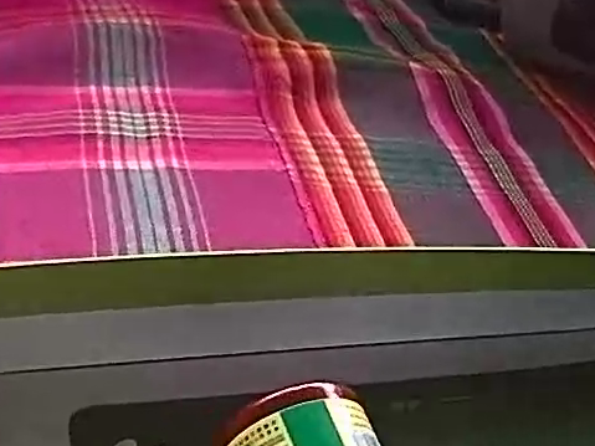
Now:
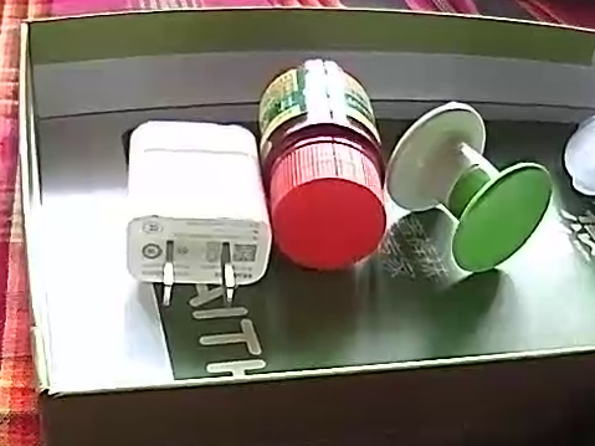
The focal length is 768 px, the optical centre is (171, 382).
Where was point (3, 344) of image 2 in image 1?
out of view
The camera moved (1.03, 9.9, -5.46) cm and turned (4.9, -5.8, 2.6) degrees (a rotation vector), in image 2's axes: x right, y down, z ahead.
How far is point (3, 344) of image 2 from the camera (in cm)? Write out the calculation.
In image 1: out of view, so can't triangulate
Depth ≈ 16.9 cm
